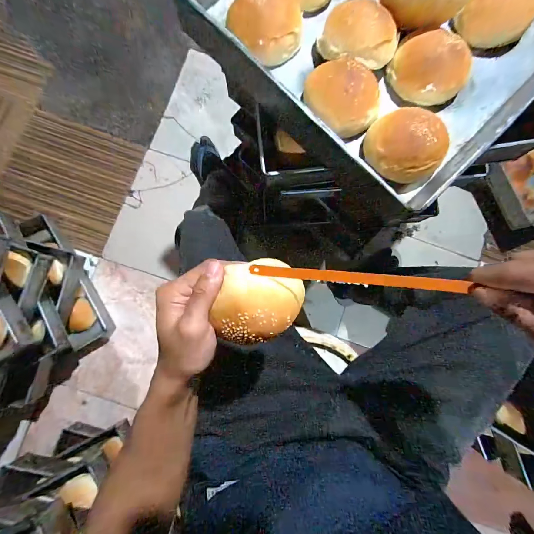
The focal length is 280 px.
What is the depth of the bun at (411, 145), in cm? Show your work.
Edges: (362, 144), (449, 144)
True size: about 10.7 cm
Apparent size = 449 - 362 = 87 px
Depth = focal length * true size / apparent size = 280 * 10.7 / 87 = 34.4 cm
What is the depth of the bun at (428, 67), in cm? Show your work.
Edges: (387, 67), (471, 67)
True size: about 10.9 cm
Apparent size = 471 - 387 = 84 px
Depth = focal length * true size / apparent size = 280 * 10.9 / 84 = 36.3 cm
